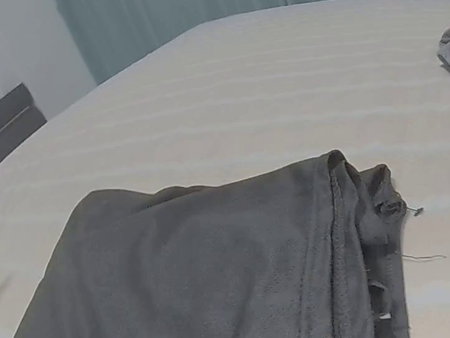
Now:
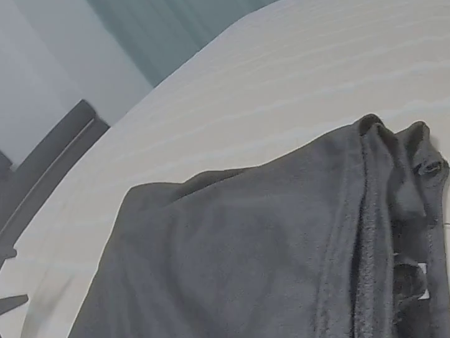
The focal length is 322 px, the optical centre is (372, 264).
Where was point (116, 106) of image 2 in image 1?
[57, 98]
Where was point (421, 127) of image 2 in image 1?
[383, 169]
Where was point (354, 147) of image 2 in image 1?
[323, 178]
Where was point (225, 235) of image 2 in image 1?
[200, 251]
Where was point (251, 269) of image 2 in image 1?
[229, 285]
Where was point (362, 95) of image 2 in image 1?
[325, 129]
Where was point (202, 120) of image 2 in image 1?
[159, 128]
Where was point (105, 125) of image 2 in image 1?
[42, 116]
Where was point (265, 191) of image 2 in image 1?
[240, 213]
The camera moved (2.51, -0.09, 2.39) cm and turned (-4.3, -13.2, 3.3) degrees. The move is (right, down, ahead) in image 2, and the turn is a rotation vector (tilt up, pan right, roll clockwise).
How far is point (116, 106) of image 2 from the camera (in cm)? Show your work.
Match in image 1: (57, 98)
Lens distortion: too large to triangulate
Depth: about 174.2 cm
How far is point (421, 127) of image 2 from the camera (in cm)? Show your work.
Match in image 1: (383, 169)
Lens distortion: too large to triangulate
Depth: about 19.9 cm
